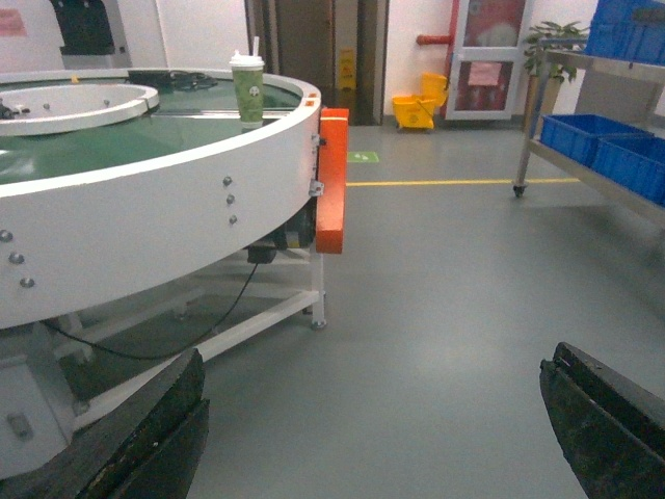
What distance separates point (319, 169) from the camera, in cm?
126.1 cm
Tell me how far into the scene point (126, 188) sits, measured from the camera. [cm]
74.2 cm
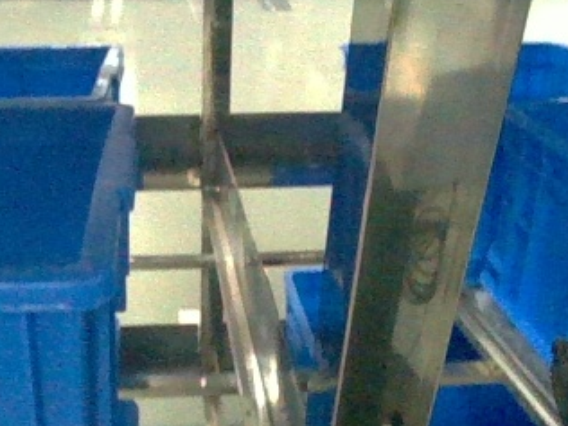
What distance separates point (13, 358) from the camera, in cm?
33.3 cm
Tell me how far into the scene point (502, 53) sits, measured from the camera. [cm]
21.5 cm
